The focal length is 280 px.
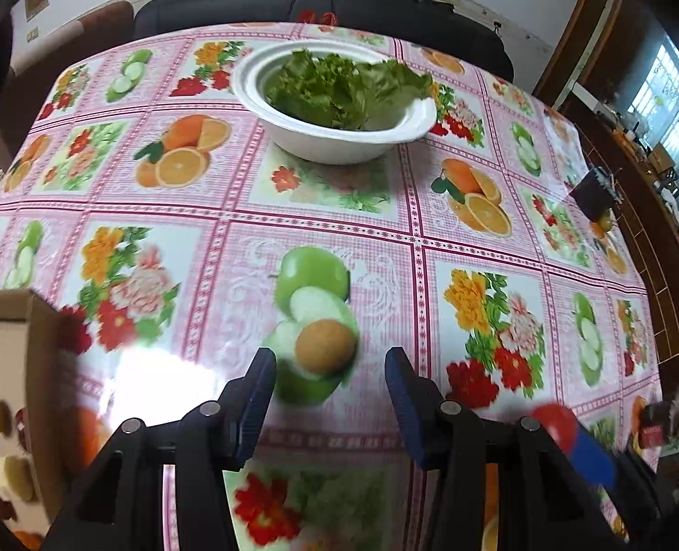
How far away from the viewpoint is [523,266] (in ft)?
0.618

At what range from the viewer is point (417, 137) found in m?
0.152

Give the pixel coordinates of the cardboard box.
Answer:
[6,329]

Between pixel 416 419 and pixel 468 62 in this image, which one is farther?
pixel 468 62

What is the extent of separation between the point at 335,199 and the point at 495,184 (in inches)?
6.55

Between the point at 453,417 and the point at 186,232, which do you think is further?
the point at 186,232

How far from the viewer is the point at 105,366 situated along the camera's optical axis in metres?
0.107

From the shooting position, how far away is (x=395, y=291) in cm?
15.8

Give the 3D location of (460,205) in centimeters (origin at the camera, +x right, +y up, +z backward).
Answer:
(9.6, 5.5, -20.2)

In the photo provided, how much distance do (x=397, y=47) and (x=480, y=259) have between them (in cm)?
27.8

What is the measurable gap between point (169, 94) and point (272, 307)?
245 millimetres

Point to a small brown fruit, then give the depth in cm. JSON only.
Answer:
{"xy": [326, 345], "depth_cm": 11.9}

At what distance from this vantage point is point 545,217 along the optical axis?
0.230m

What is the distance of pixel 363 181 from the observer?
0.192 metres

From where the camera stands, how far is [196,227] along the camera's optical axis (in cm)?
15.5

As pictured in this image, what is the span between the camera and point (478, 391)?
0.140 metres

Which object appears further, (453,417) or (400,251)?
(400,251)

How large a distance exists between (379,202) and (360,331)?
91mm

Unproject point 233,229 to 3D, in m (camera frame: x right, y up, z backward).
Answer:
(-0.064, 0.028, -0.159)
